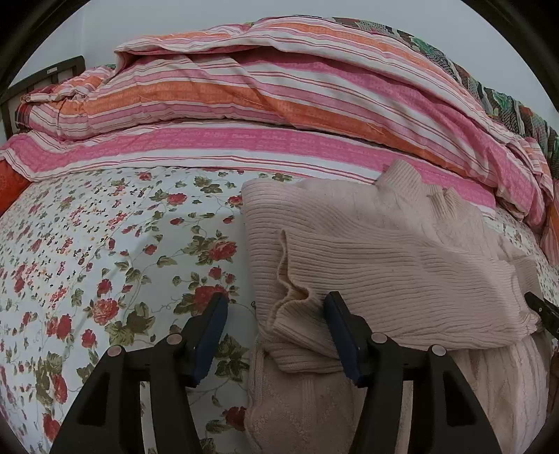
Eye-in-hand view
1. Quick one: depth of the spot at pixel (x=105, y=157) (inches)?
9.3
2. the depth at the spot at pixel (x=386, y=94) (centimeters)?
21.3
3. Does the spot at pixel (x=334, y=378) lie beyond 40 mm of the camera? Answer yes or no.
yes
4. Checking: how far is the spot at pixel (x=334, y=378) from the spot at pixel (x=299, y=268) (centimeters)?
6.1
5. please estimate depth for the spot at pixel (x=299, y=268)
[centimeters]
11.4
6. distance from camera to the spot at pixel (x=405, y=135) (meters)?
0.248
